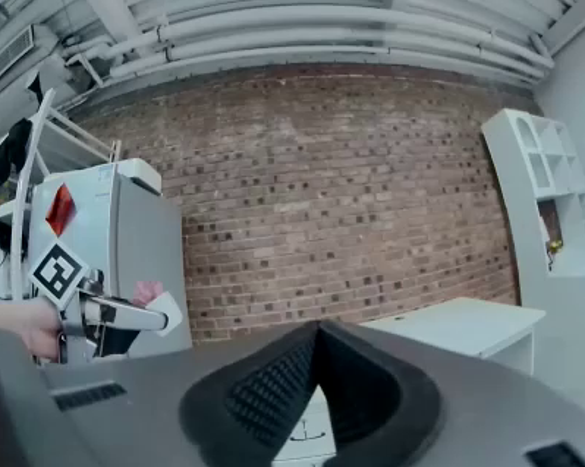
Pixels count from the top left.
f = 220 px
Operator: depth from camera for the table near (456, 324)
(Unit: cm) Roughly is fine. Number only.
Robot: 80
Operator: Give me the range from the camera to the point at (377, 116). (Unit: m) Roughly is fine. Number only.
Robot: 1.29
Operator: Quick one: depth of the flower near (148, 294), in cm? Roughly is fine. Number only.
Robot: 30
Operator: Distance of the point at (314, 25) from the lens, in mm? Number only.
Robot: 1061
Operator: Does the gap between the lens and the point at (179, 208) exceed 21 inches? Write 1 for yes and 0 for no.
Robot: 1
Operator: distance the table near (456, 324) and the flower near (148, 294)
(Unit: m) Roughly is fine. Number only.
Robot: 1.11
